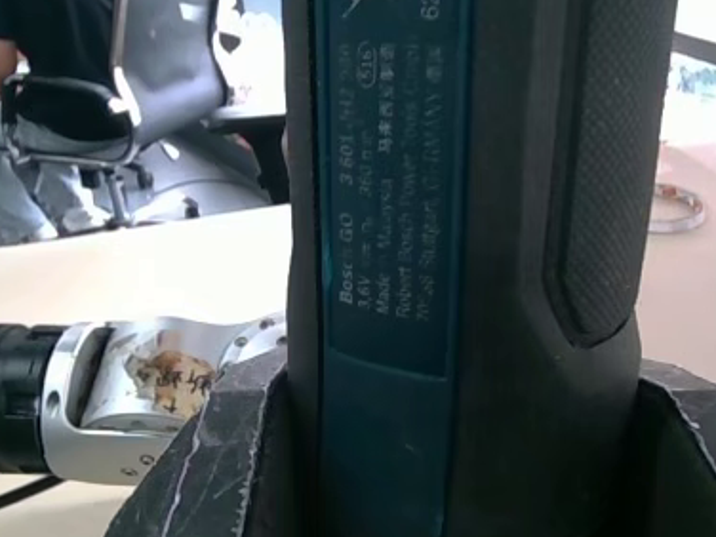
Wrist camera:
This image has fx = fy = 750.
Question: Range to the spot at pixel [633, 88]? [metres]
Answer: About 0.062 metres.

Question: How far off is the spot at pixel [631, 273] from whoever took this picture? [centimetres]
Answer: It's roughly 6.9 centimetres from the lens.

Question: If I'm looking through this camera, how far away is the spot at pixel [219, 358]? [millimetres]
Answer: Its depth is about 269 millimetres.

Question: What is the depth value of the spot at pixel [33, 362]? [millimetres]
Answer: Estimated at 281 millimetres.

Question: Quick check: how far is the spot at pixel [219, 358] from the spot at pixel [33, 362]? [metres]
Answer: That's roughly 0.072 metres.

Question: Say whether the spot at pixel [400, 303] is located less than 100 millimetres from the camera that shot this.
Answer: yes

